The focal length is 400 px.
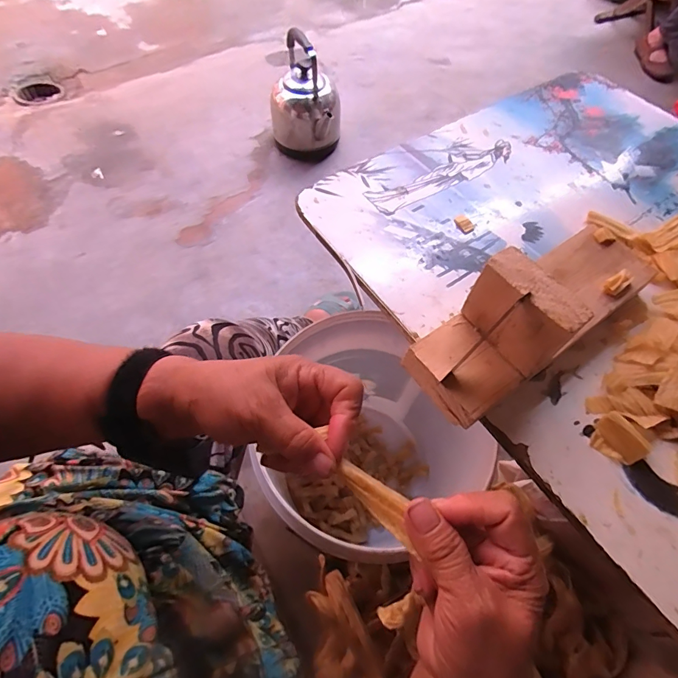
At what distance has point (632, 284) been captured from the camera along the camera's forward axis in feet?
1.307

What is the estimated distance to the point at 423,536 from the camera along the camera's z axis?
225 mm

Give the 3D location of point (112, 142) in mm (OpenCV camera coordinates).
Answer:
(-713, -619, 1271)

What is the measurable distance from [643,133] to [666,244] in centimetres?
23.7

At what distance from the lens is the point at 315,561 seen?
0.729m

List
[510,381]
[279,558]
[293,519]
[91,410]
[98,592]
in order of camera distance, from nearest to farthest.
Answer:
[98,592] < [91,410] < [510,381] < [293,519] < [279,558]

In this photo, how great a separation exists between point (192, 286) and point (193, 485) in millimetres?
706

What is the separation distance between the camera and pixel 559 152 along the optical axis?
1.839 ft

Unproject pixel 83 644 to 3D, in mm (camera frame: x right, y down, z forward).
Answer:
(-127, 152, 202)

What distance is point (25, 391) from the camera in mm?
269

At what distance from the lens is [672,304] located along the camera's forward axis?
0.415 metres

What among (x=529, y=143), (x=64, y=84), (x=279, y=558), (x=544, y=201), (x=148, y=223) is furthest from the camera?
(x=64, y=84)

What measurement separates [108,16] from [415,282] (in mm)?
2067

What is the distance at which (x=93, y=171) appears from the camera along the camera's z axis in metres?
1.190

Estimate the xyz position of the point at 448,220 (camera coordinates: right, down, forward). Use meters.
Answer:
(0.134, -0.144, 0.489)

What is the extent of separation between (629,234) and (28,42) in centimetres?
213.3

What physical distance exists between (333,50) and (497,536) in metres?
1.888

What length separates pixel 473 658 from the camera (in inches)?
7.87

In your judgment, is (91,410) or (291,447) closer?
(291,447)

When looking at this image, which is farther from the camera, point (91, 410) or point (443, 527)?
point (91, 410)

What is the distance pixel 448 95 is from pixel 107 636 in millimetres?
1745

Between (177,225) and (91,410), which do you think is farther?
(177,225)

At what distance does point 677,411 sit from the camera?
1.153ft
